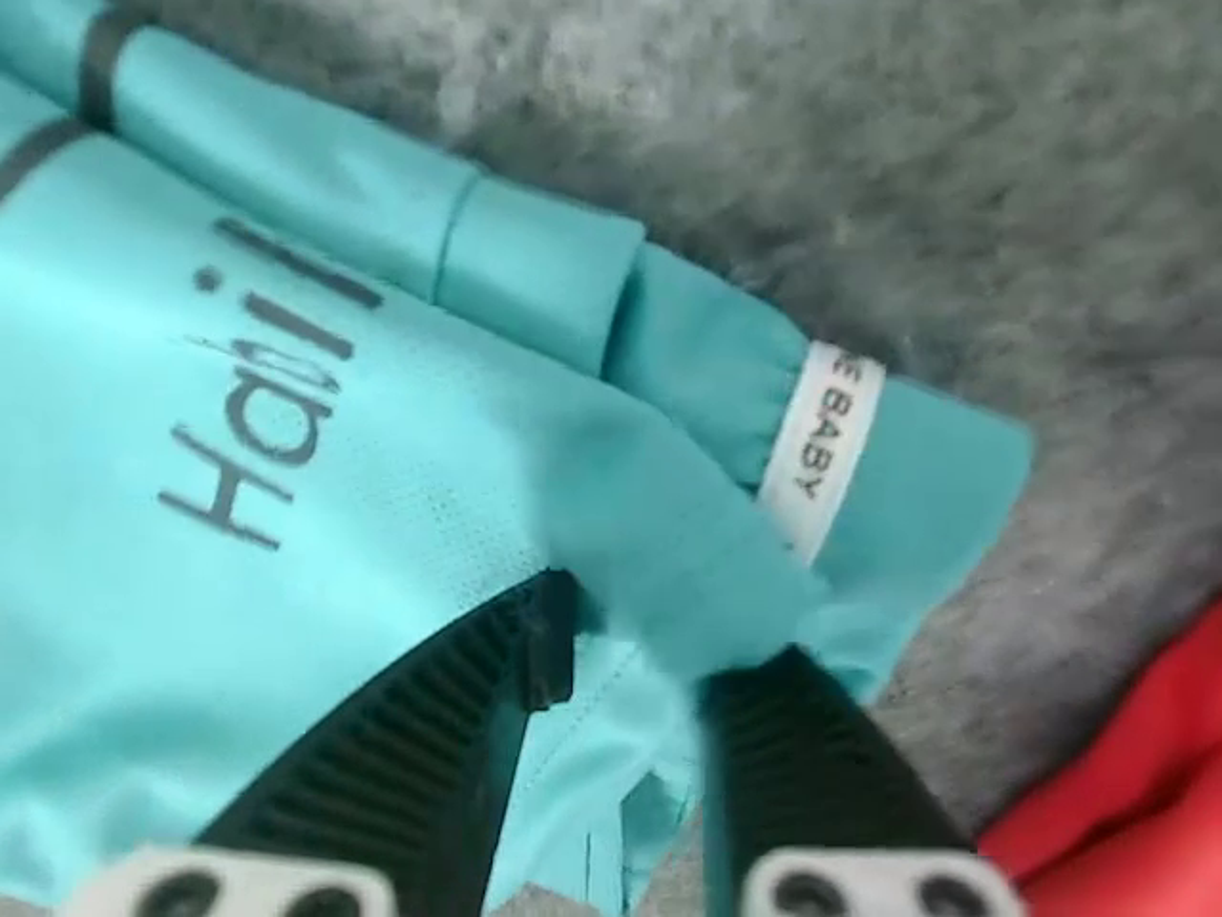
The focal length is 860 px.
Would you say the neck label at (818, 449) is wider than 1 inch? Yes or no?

No

